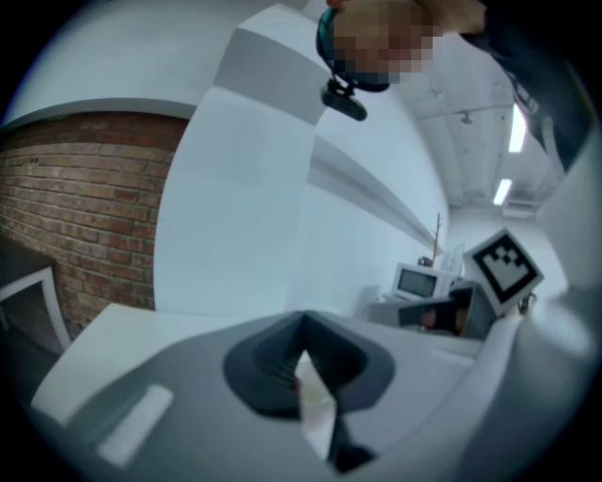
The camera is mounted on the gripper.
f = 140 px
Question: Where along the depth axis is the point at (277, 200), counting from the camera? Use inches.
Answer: approximately 16.5 in

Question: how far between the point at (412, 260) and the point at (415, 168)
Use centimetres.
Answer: approximately 118.0 cm

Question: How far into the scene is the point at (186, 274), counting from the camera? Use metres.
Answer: approximately 0.311 m

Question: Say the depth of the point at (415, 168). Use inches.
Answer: approximately 45.3 in

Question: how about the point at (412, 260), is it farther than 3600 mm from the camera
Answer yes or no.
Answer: no

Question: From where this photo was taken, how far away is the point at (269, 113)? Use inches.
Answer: approximately 14.4 in

